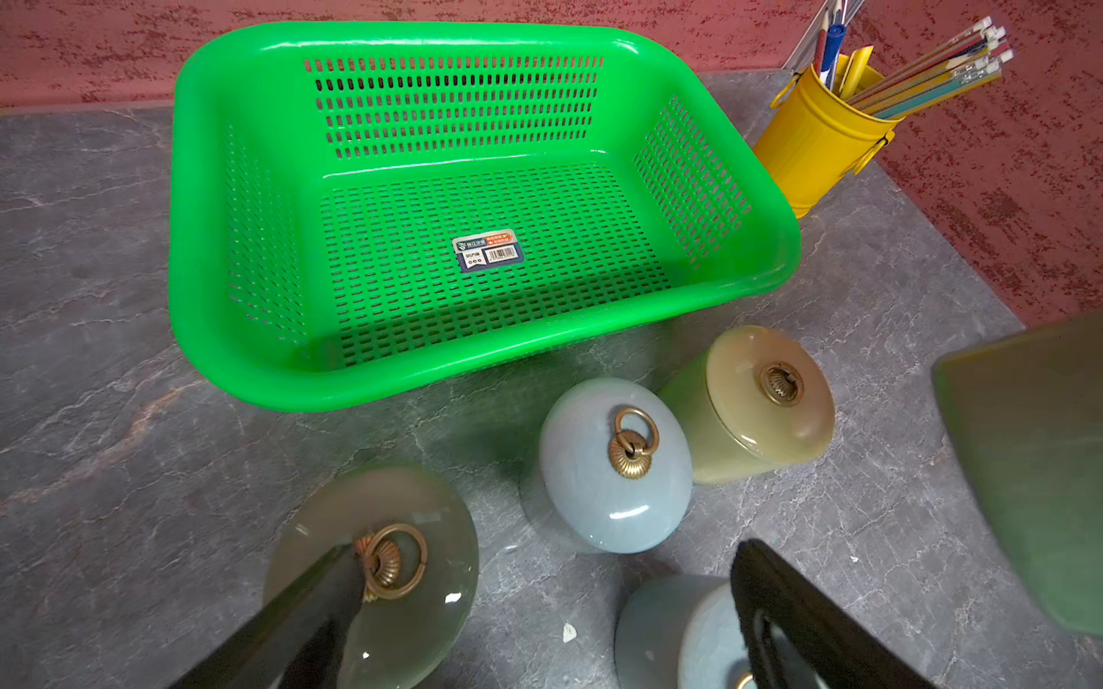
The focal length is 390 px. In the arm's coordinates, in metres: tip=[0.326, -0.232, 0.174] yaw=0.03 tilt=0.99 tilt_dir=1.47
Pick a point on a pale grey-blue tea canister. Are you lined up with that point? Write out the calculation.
Pale grey-blue tea canister: pixel (606, 484)
Where the gripper would land, going straight down: (493, 568)
Offset right in the picture ≈ 0.043 m
Offset up in the picture ≈ 0.031 m
Picture right, in the arm's axes = (cos(yaw), sin(yaw)) = (cos(0.03), sin(0.03)) = (1.000, 0.030)
Picture up, in the arm's axes = (-sin(yaw), cos(yaw)) = (-0.030, 1.000)
Move = offset right × picture right + offset up × picture up = 0.043 × (1.000, 0.030) + 0.031 × (-0.030, 1.000) = (0.042, 0.032) m
Goal = tip + move = (0.326, -0.232) + (0.042, 0.032) = (0.368, -0.200) m
Distance to move = √(0.042² + 0.032²) = 0.053 m
Lined up (within 0.02 m)? 0.053 ≥ 0.02, so no
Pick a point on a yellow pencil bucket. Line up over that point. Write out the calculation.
Yellow pencil bucket: pixel (821, 139)
Where the gripper would land, going straight down: (493, 568)
Offset right in the picture ≈ 0.279 m
Offset up in the picture ≈ 0.330 m
Picture right, in the arm's axes = (cos(yaw), sin(yaw)) = (cos(0.03), sin(0.03)) = (1.000, 0.030)
Picture up, in the arm's axes = (-sin(yaw), cos(yaw)) = (-0.030, 1.000)
Move = offset right × picture right + offset up × picture up = 0.279 × (1.000, 0.030) + 0.330 × (-0.030, 1.000) = (0.269, 0.338) m
Goal = tip + move = (0.326, -0.232) + (0.269, 0.338) = (0.595, 0.106) m
Distance to move = √(0.269² + 0.338²) = 0.432 m
Lined up before moving (within 0.02 m)? 0.432 ≥ 0.02, so no
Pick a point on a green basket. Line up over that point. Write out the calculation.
Green basket: pixel (365, 144)
Where the gripper would land, going straight down: (493, 568)
Offset right in the picture ≈ -0.129 m
Offset up in the picture ≈ 0.293 m
Picture right, in the arm's axes = (cos(yaw), sin(yaw)) = (cos(0.03), sin(0.03)) = (1.000, 0.030)
Picture up, in the arm's axes = (-sin(yaw), cos(yaw)) = (-0.030, 1.000)
Move = offset right × picture right + offset up × picture up = -0.129 × (1.000, 0.030) + 0.293 × (-0.030, 1.000) = (-0.138, 0.289) m
Goal = tip + move = (0.326, -0.232) + (-0.138, 0.289) = (0.188, 0.057) m
Distance to move = √((-0.138)² + 0.289²) = 0.320 m
Lined up before moving (within 0.02 m)? 0.320 ≥ 0.02, so no
